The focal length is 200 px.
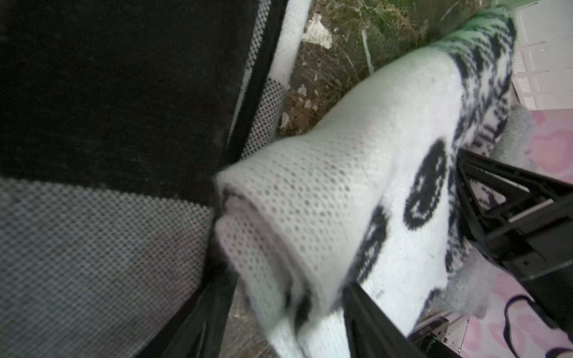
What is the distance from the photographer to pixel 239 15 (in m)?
0.080

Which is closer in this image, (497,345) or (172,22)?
(172,22)

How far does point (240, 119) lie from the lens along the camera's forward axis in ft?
0.309

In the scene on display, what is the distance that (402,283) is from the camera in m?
0.139

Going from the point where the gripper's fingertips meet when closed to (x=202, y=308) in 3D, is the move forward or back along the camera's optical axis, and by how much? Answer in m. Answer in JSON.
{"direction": "back", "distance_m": 0.022}

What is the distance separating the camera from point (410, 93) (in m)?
0.113

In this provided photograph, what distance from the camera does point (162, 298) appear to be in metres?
0.084

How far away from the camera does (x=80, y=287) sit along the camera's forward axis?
69 mm

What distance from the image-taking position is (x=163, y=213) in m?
0.079

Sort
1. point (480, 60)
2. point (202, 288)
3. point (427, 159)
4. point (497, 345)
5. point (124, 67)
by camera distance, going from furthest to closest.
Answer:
1. point (497, 345)
2. point (480, 60)
3. point (427, 159)
4. point (202, 288)
5. point (124, 67)

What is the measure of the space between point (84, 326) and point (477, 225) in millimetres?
257

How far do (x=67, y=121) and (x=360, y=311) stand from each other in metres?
0.117

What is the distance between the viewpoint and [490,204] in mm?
177

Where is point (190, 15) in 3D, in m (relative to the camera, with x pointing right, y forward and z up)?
(-0.033, 0.073, 0.055)

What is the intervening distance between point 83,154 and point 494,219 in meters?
0.265

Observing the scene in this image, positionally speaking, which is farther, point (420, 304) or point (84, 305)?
point (420, 304)

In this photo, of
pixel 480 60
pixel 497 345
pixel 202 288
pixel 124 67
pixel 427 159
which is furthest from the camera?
pixel 497 345

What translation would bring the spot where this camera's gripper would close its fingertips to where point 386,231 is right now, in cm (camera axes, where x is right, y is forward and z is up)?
(6.2, 2.1, 2.2)

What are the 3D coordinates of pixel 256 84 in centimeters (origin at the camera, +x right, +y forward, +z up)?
(-1.1, 9.5, 4.1)

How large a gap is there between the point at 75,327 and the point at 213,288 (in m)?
0.047

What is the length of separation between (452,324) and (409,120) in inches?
20.95

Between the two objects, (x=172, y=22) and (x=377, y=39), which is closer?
(x=172, y=22)

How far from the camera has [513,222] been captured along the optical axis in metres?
0.155

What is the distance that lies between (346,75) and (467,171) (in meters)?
0.139

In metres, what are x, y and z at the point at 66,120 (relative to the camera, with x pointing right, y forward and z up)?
(-0.066, 0.062, 0.017)

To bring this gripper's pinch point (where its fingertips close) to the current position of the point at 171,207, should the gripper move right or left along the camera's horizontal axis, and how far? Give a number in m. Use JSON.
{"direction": "left", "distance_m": 0.043}

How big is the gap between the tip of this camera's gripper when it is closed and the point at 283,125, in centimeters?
8.8
